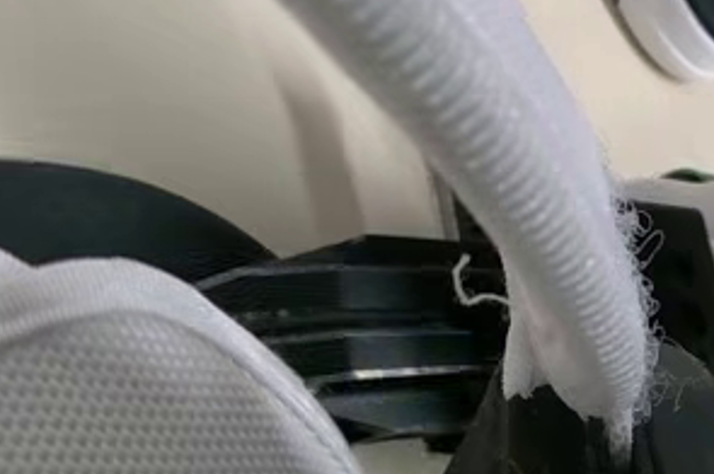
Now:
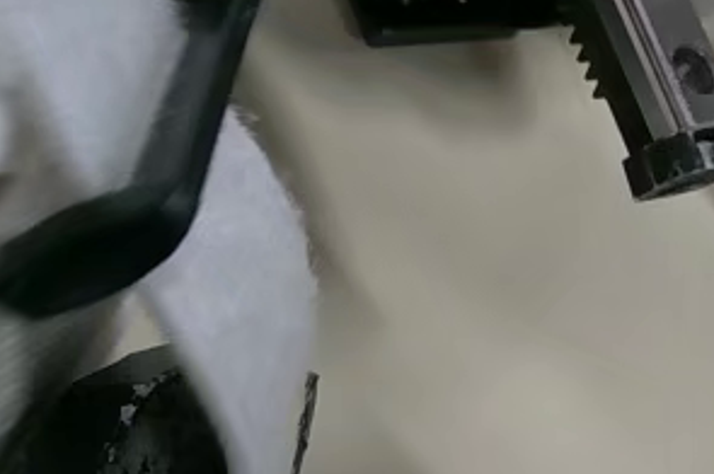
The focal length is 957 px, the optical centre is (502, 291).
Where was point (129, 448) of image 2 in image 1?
on the gripper
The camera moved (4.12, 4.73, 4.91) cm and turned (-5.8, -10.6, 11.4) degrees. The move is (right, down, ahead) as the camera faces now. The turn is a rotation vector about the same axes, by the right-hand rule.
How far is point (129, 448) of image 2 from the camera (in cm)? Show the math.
In image 1: it moves with the camera, so can't triangulate
Depth by eye ≈ 6.7 cm
